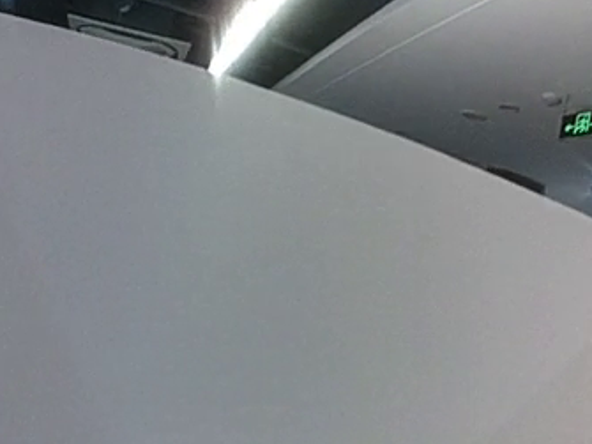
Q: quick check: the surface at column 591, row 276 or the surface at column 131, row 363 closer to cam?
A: surface at column 131, row 363
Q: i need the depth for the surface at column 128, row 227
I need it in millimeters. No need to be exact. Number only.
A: 653
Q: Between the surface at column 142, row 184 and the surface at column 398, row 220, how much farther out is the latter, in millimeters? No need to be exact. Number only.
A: 102
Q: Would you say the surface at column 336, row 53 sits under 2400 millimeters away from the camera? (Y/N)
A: N
